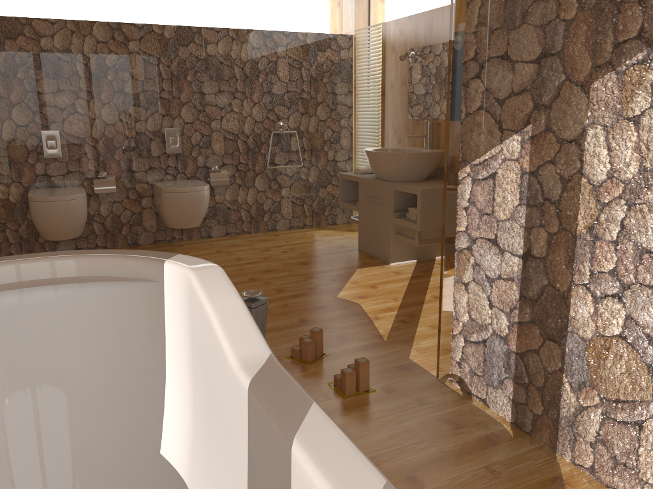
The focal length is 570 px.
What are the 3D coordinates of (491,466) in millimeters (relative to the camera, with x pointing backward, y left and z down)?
(-1707, -500, 671)

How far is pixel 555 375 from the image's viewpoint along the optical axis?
169cm

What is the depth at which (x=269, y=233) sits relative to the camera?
499cm

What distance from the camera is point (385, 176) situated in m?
3.98

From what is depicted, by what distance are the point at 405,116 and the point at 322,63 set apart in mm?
1002

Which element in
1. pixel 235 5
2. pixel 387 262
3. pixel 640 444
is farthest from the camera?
pixel 235 5

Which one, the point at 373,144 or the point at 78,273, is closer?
the point at 78,273

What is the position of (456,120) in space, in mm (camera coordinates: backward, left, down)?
(-1980, -457, -436)

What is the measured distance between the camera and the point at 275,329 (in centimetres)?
280

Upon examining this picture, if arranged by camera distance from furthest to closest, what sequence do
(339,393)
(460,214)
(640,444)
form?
(339,393) > (460,214) > (640,444)

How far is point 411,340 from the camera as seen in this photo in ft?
8.70

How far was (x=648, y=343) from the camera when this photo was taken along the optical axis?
1.41 metres

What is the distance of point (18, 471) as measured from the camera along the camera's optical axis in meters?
1.40

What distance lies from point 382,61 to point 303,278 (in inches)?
83.2

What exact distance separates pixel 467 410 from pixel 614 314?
72cm

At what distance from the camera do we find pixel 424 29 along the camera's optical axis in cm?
413

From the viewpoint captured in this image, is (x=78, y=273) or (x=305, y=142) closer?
(x=78, y=273)

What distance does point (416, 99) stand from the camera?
4.30m

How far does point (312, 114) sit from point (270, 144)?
513mm

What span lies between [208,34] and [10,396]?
370 cm

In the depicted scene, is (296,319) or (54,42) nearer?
(296,319)

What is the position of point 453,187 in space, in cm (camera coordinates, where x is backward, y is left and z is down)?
(-204, -46, -21)

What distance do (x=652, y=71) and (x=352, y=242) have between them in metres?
3.39
